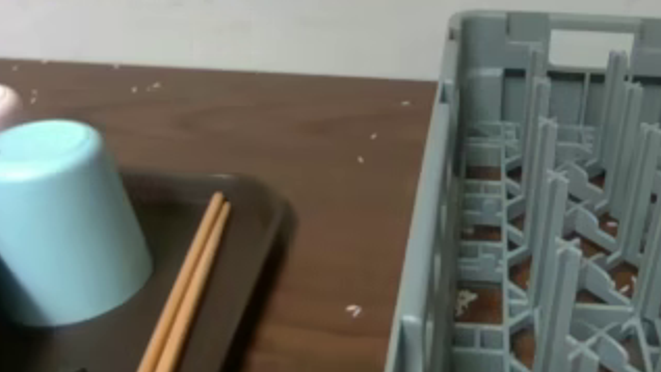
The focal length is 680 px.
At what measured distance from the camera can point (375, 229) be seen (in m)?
0.41

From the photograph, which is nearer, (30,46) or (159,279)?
(159,279)

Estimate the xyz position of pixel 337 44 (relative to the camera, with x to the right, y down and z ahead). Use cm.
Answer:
(0.9, -12.6, 60.8)

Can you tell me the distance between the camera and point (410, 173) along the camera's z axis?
0.47 meters

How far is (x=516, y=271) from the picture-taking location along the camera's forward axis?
361mm

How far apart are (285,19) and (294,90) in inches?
2.54

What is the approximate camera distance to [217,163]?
0.50m

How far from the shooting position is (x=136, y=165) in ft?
1.65

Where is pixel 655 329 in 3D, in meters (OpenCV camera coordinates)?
(0.156, 0.069, 0.303)

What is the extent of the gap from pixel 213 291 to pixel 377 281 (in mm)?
86

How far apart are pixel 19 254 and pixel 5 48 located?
16.25 inches

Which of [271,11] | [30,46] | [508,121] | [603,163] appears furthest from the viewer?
[30,46]

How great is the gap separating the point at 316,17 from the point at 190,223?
25.3 centimetres

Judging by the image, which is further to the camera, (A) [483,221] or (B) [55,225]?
(A) [483,221]

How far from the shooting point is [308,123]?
54.2 centimetres

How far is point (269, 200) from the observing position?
437 millimetres

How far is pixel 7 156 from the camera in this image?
1.115 ft

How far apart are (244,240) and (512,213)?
161mm

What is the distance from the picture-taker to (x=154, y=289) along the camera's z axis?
37.7 centimetres

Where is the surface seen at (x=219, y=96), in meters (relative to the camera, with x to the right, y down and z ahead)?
(-0.091, -0.076, 0.594)

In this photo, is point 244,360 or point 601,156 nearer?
point 244,360

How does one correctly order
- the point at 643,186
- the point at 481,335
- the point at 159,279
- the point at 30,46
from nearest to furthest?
the point at 481,335, the point at 643,186, the point at 159,279, the point at 30,46

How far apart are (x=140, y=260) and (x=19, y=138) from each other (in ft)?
0.27
